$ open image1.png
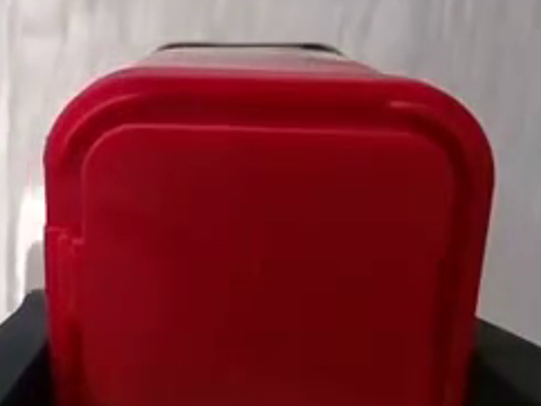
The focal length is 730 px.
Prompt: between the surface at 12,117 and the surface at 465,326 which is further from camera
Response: surface at 12,117

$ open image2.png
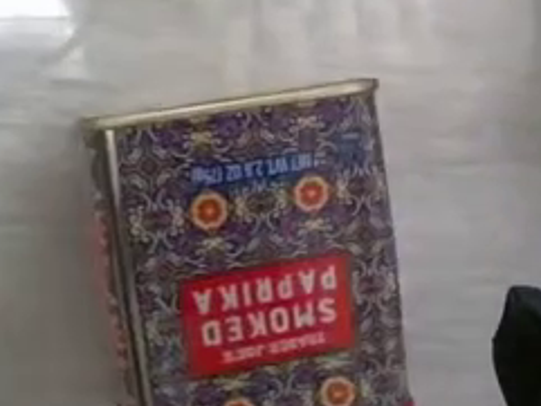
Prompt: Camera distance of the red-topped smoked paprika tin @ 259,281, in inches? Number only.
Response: 6.2

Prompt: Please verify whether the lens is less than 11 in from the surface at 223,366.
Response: Yes

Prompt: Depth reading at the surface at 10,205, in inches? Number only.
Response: 7.3

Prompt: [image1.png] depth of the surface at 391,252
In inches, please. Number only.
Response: 3.0

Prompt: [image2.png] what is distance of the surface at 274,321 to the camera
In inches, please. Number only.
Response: 6.3

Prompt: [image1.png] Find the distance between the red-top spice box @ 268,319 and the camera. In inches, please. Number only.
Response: 3.1

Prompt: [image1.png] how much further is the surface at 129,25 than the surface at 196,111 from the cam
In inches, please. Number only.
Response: 6.3

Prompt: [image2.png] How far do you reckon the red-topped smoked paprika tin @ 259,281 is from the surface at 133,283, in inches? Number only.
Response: 1.1

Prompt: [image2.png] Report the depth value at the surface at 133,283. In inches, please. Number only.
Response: 5.9

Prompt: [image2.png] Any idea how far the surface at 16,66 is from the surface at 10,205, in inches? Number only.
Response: 1.4

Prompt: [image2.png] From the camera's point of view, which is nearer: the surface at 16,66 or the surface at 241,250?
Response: surface at 241,250

